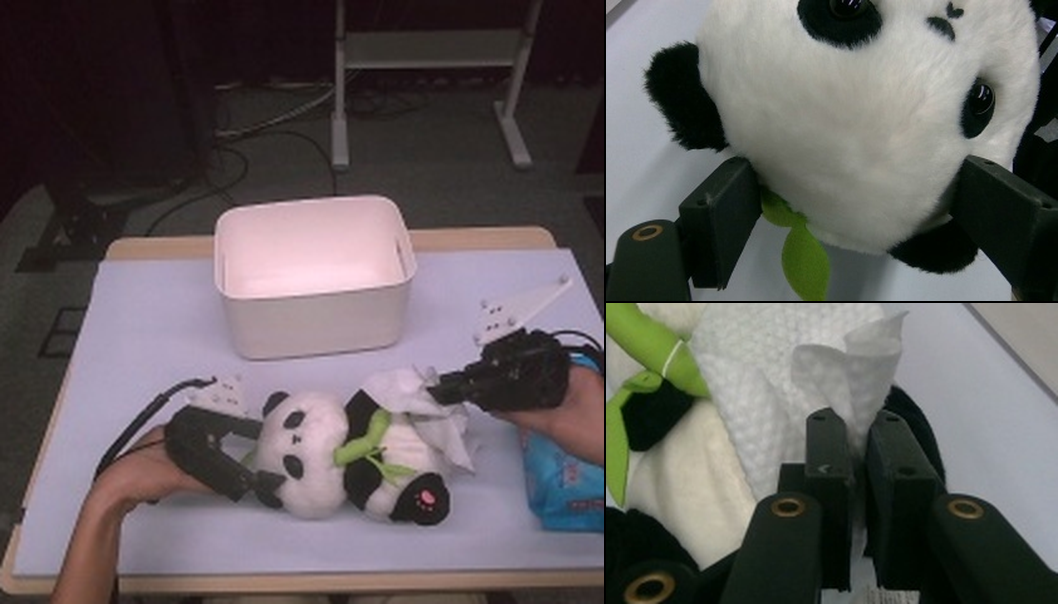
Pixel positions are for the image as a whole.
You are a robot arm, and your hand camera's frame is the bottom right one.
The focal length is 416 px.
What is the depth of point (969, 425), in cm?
26.8
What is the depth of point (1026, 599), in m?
0.05
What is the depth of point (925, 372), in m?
0.29
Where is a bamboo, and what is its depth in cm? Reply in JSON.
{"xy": [644, 338], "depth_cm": 16.2}
